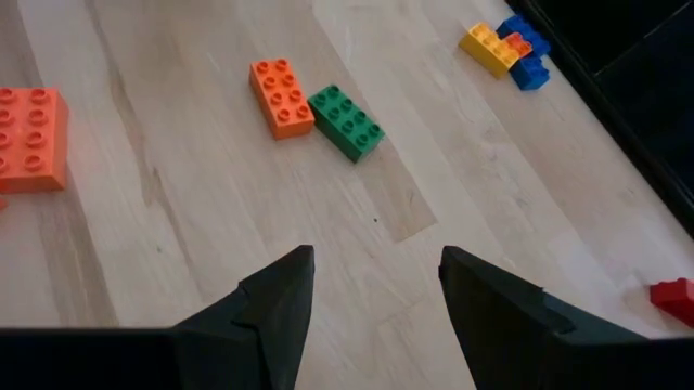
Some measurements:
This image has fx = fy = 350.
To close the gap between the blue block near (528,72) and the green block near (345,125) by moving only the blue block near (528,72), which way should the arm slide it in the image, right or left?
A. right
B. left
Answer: B.
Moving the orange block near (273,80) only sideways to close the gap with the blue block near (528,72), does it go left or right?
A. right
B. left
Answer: A.
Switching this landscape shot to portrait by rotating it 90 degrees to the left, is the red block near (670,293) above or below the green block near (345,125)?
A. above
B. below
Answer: A.
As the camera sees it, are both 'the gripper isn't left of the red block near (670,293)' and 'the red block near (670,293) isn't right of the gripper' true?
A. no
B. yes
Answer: A.
